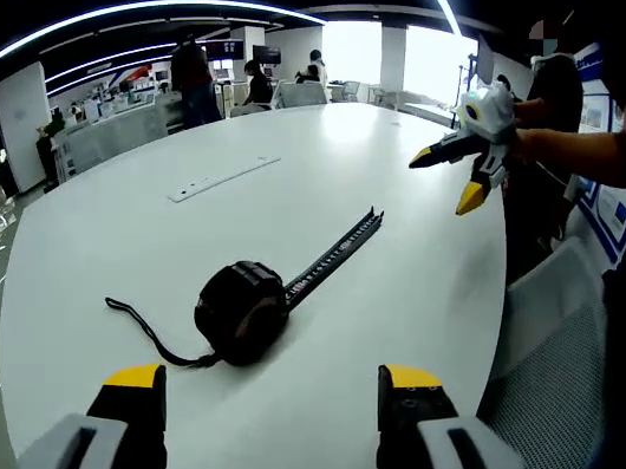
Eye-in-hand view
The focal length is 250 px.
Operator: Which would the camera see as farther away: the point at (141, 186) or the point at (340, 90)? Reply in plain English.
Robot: Farther: the point at (340, 90)
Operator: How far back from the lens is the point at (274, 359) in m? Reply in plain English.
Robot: I'd estimate 0.219 m.
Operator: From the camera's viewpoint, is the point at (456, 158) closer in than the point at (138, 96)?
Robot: yep
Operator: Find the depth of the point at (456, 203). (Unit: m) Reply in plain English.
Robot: Looks like 0.525 m.
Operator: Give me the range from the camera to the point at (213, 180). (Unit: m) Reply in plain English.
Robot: That's 0.509 m.
